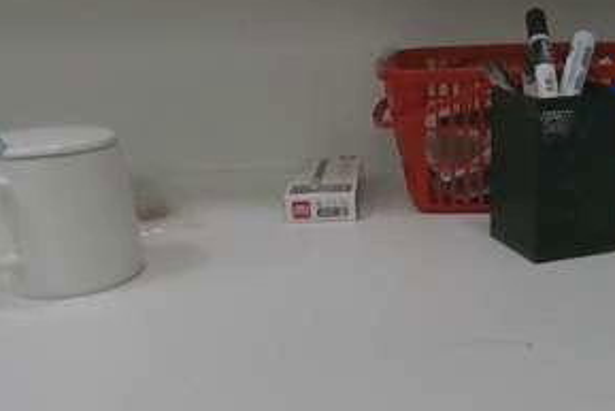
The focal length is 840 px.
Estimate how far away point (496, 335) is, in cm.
45.6
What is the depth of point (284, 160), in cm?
83.2
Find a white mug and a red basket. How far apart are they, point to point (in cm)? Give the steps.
White mug: pixel (60, 214), depth ≈ 51.2 cm
Red basket: pixel (447, 124), depth ≈ 63.2 cm
Gap across the image ≈ 25.6 cm
Depth gap = 63.2 - 51.2 = 12.0 cm
Total distance = sqrt(gap across the image^2 + depth gap^2) = sqrt(25.6^2 + 12.0^2) = 28.3 cm
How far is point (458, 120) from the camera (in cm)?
63.0
